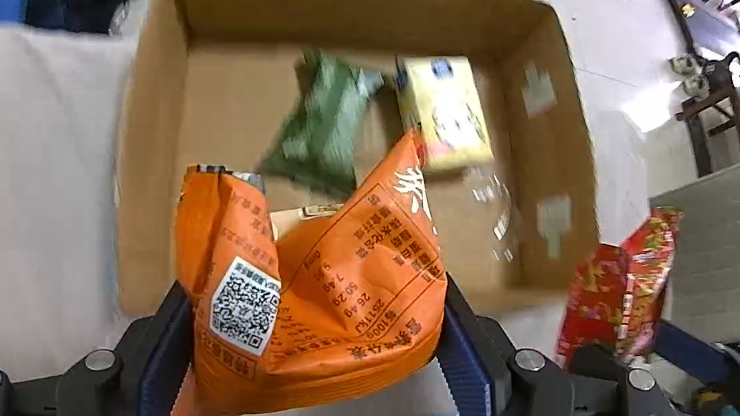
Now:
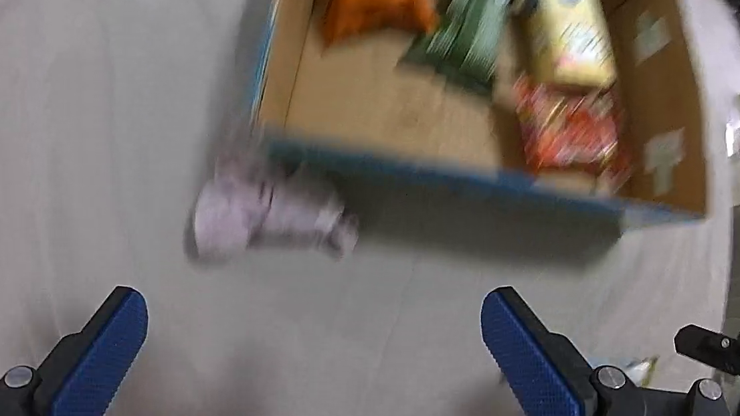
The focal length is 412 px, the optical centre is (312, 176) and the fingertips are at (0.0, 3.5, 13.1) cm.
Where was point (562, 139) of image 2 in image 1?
[436, 228]
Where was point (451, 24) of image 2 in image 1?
[307, 127]
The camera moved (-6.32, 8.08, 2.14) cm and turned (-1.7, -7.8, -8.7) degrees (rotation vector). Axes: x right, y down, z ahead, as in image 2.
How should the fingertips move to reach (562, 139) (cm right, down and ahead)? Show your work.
In image 1: (436, 228)
Lens distortion: too large to triangulate
Depth by eye ≈ 28.3 cm
Right of the camera ≈ 19.9 cm
Down from the camera ≈ -2.9 cm
Offset = (right, down, depth) − fingertips = (19.9, -2.9, 28.3) − (0.0, 3.5, 13.1) = (19.9, -6.4, 15.2) cm
Between the fingers? no
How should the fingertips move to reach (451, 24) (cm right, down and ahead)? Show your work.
In image 1: (307, 127)
Lens distortion: too large to triangulate
Depth by eye ≈ 30.4 cm
Right of the camera ≈ 11.3 cm
Down from the camera ≈ -12.3 cm
Offset = (right, down, depth) − fingertips = (11.3, -12.3, 30.4) − (0.0, 3.5, 13.1) = (11.3, -15.8, 17.3) cm
Between the fingers? no
